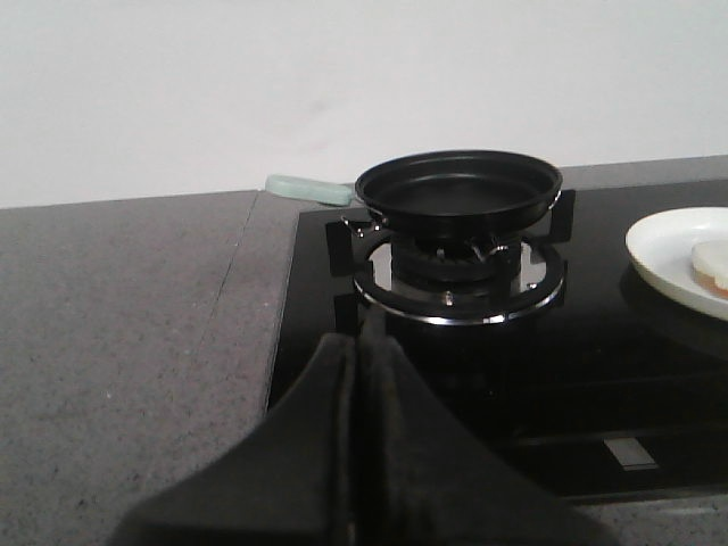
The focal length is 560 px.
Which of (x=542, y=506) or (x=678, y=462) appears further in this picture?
(x=678, y=462)

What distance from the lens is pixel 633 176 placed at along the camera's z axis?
2.285 feet

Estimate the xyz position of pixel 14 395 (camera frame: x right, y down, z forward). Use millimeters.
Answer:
(-240, 101, 384)

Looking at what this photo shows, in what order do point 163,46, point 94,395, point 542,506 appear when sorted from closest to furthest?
point 542,506
point 94,395
point 163,46

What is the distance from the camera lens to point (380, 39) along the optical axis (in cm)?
66.3

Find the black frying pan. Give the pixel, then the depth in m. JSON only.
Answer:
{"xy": [461, 189], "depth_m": 0.517}

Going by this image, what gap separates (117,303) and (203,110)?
293 millimetres

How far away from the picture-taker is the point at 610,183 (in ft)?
2.235

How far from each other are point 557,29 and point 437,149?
0.198m

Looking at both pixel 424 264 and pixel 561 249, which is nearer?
pixel 424 264

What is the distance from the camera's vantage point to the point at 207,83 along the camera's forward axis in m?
0.673

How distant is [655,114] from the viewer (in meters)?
0.725

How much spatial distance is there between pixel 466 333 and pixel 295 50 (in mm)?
421

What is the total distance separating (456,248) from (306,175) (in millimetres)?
344

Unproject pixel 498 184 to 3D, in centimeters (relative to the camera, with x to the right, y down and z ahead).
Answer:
(12.1, -5.7, 50.4)

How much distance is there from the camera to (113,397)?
0.376 meters

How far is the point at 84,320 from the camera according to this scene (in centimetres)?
46.8

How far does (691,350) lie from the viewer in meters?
0.375
